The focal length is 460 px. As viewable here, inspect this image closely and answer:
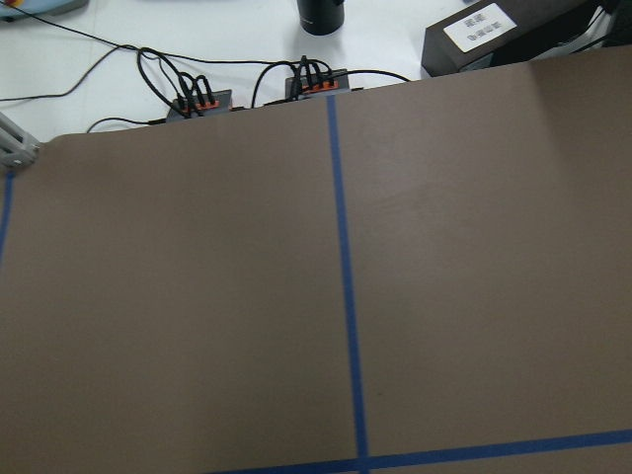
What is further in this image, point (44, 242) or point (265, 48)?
point (265, 48)

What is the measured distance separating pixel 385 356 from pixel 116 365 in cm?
27.2

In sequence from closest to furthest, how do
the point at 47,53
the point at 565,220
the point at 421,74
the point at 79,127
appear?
1. the point at 565,220
2. the point at 421,74
3. the point at 79,127
4. the point at 47,53

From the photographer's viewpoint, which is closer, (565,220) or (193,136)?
(565,220)

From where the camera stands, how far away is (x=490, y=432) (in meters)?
0.40

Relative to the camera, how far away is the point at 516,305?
435 mm

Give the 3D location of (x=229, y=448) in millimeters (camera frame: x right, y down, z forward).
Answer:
(-80, 198, 422)

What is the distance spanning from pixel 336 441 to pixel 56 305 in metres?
0.33

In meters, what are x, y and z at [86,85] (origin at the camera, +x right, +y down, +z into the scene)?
(-0.375, -0.245, 0.741)

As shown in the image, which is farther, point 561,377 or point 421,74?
point 421,74

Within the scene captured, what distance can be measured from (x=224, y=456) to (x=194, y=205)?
0.26 meters

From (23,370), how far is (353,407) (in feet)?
1.13

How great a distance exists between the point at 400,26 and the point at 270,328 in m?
0.51

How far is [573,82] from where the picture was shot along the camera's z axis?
51.1 centimetres

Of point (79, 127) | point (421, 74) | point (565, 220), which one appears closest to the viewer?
point (565, 220)

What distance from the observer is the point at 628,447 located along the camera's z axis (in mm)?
383

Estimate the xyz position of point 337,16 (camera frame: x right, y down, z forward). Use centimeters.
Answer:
(3.2, -33.3, 69.1)

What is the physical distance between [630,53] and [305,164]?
390 millimetres

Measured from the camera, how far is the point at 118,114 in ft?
2.33

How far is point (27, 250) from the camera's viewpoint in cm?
52.3

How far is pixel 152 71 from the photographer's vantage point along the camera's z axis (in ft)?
2.41

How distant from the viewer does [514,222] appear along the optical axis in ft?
1.52

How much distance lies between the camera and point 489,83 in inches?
20.66
